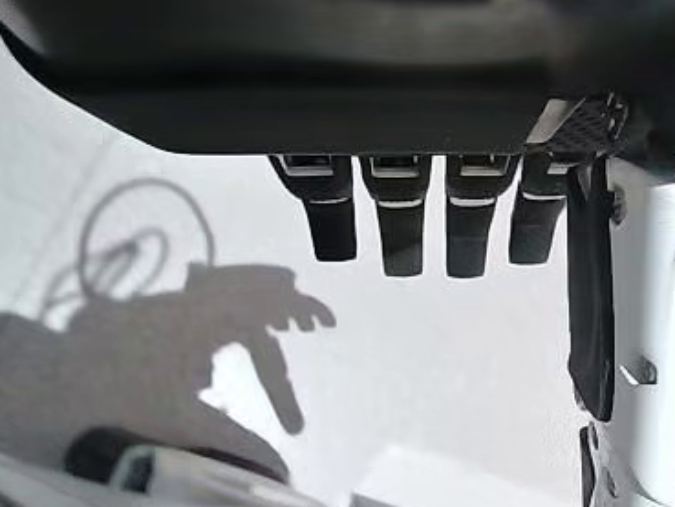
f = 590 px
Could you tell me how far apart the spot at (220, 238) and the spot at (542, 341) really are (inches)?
Approx. 14.8in.

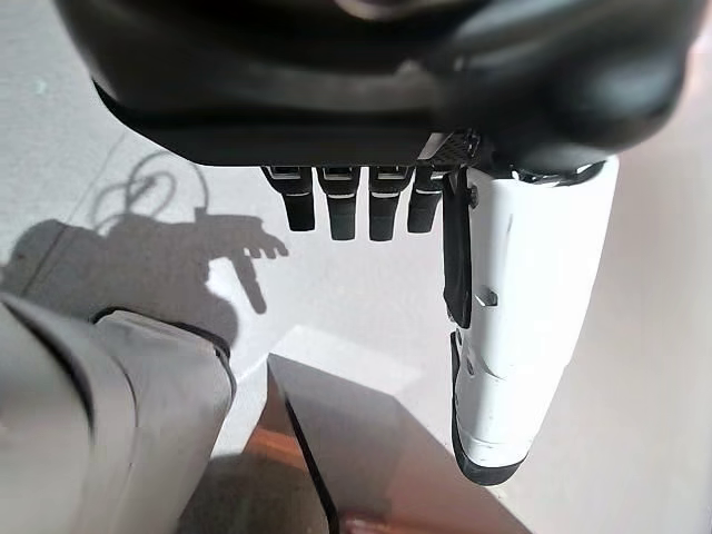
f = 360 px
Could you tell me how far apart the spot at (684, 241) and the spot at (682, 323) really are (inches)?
Approx. 10.8in.

